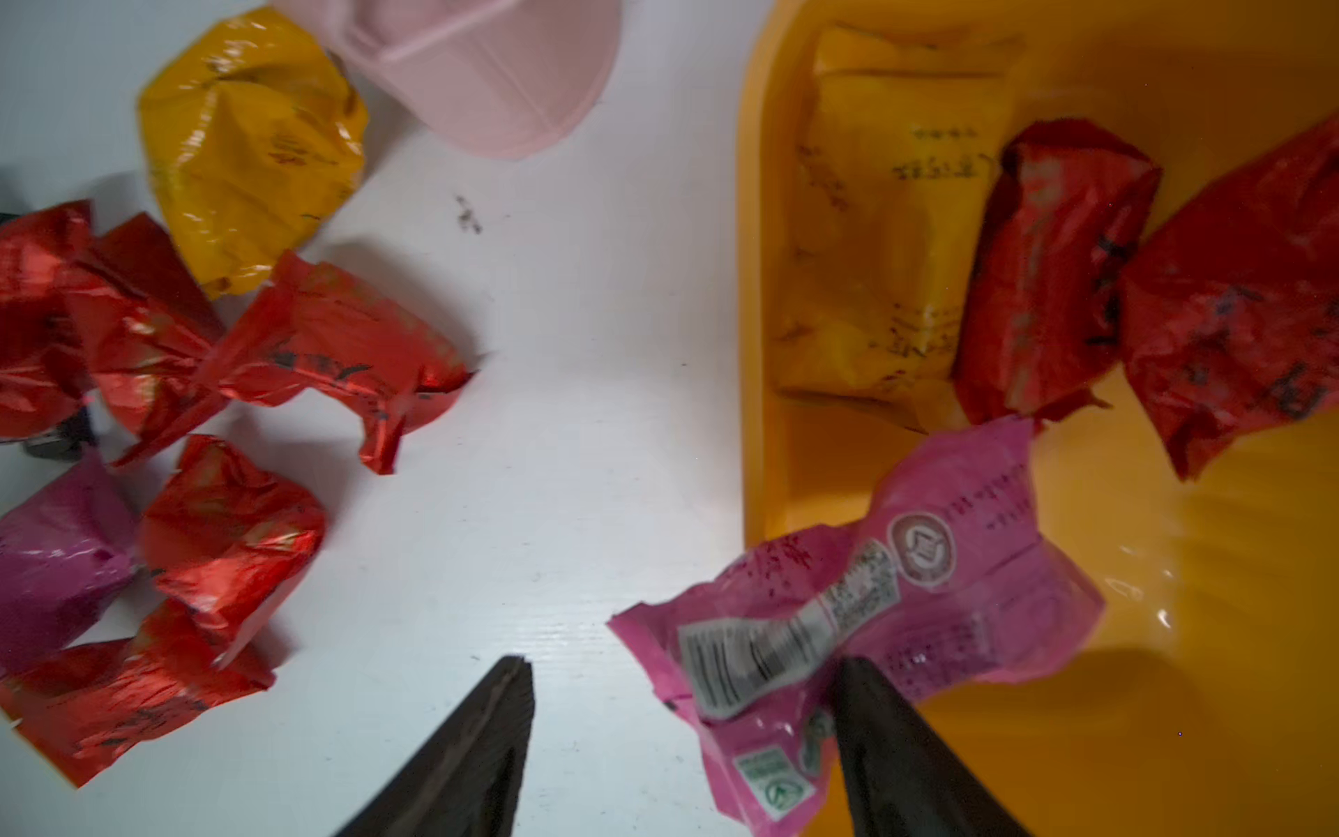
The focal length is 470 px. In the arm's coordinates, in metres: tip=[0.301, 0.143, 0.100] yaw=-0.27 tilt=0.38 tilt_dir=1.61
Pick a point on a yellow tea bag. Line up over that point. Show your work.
Yellow tea bag: at (891, 240)
Where the gripper would land: (701, 524)
Error right in the image ≈ 0.053 m
Error up in the image ≈ 0.091 m
Image right, in the arm's axes = (cos(yaw), sin(yaw)) = (cos(-0.27), sin(-0.27)) = (0.964, -0.267)
Image up, in the arm's axes = (-sin(yaw), cos(yaw)) = (0.267, 0.964)
Move = error right · image right + error up · image up = 0.053 · (0.964, -0.267) + 0.091 · (0.267, 0.964) = (0.075, 0.074) m
Goal = tip + move = (0.301, 0.143) + (0.075, 0.074) = (0.376, 0.217) m
Distance to move = √(0.075² + 0.074²) = 0.105 m
Already lined up (within 0.02 m)? 0.105 ≥ 0.02, so no
